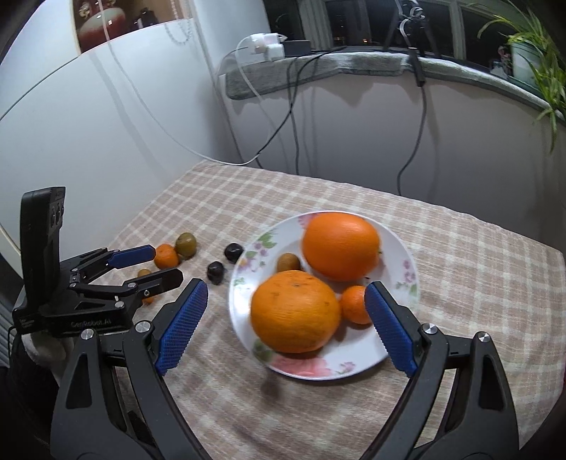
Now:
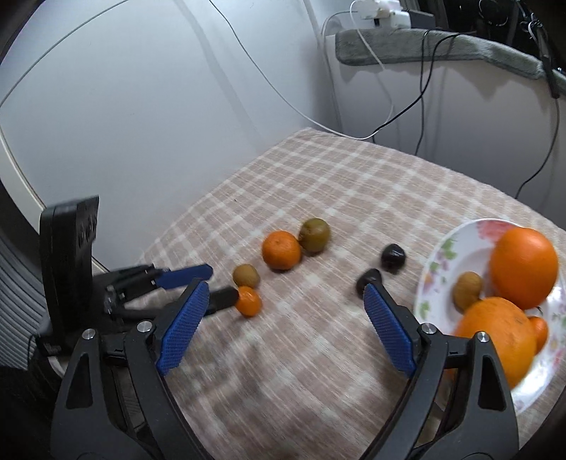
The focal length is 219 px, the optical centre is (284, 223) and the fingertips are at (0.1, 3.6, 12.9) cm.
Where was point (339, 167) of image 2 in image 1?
[216, 192]
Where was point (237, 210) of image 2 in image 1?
[146, 234]
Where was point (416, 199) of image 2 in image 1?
[266, 207]
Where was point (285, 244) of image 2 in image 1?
[165, 252]
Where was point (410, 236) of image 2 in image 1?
[254, 236]
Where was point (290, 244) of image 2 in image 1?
[169, 252]
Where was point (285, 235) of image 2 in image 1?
[166, 246]
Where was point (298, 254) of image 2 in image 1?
[175, 258]
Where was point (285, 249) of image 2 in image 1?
[165, 255]
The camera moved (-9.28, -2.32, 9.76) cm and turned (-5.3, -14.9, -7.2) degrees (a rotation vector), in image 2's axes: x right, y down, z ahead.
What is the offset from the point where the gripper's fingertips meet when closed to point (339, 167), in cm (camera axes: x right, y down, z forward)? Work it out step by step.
In image 1: (216, 192)
Lens distortion: too large to triangulate
Estimated depth ≈ 30.5 cm
Right of the camera ≈ 8.1 cm
Down from the camera ≈ -8.2 cm
From the fingertips = (right, down, depth) - fingertips = (8.1, -8.2, 30.5) - (0.1, 3.6, 12.9) = (8.0, -11.8, 17.6) cm
Between the fingers? no
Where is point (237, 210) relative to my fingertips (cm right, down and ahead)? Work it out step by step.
In image 1: (146, 234)
Lens distortion: too large to triangulate
Estimated depth ≈ 30.6 cm
Right of the camera ≈ -6.7 cm
Down from the camera ≈ -1.9 cm
From the fingertips = (right, down, depth) - fingertips = (-6.7, -1.9, 30.6) - (0.1, 3.6, 12.9) = (-6.8, -5.5, 17.7) cm
Between the fingers? no
